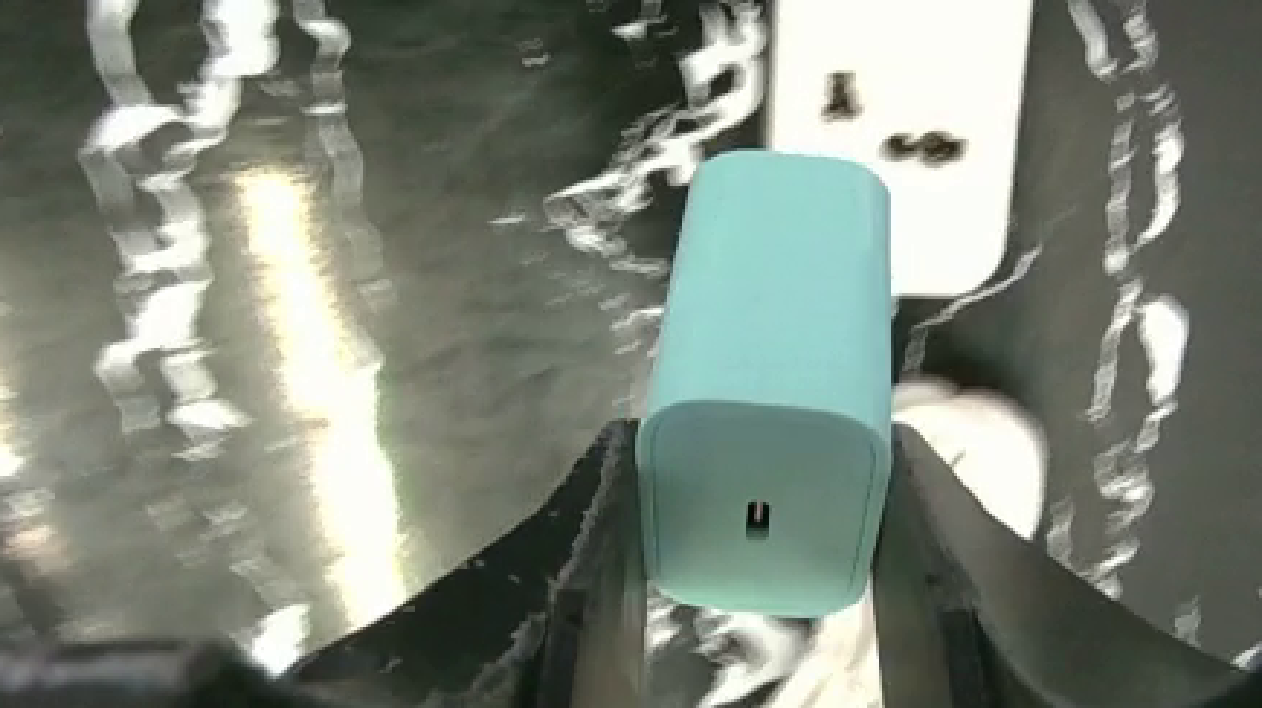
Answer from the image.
Let's figure out how wide the teal charger block near x=767, y=430 is. [millimeters]
=> 26
Okay, and how long is the teal charger block near x=767, y=430, in millimeters?
=> 56
What's the camera depth reading for the teal charger block near x=767, y=430, in millimeters?
=> 121
